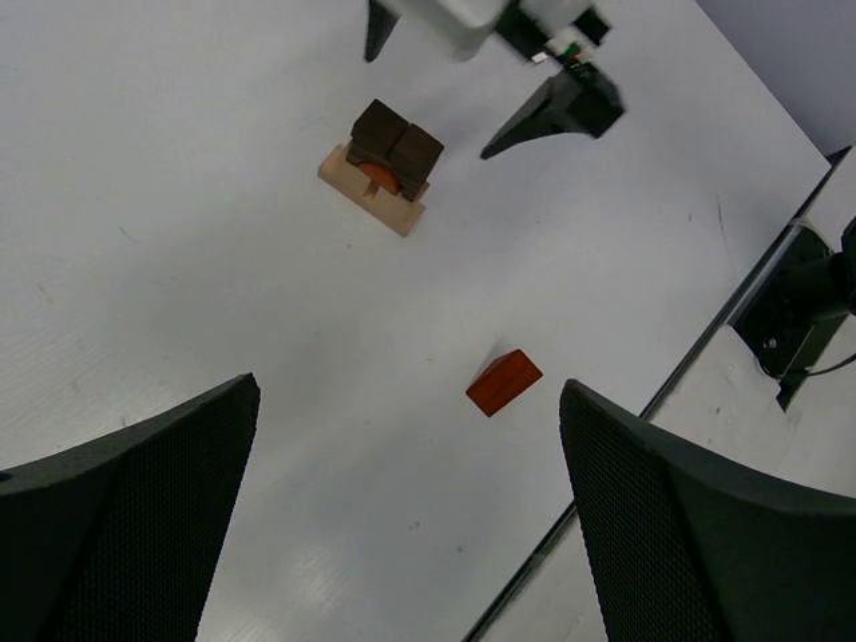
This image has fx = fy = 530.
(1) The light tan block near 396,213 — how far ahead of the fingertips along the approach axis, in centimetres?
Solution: Roughly 26 cm.
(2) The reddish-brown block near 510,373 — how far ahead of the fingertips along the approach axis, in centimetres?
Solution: Roughly 15 cm.
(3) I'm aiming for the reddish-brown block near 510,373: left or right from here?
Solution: That's right.
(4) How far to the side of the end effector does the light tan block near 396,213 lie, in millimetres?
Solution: For the light tan block near 396,213: 21 mm to the left.
